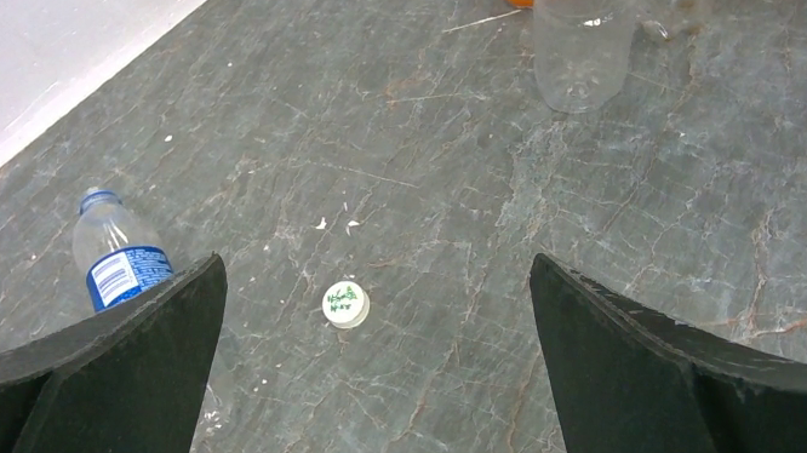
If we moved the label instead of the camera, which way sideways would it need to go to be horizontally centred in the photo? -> Right.
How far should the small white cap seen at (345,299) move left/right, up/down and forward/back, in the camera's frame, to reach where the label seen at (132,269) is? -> 14.5 cm left, then 1.9 cm up, then 0.8 cm forward.
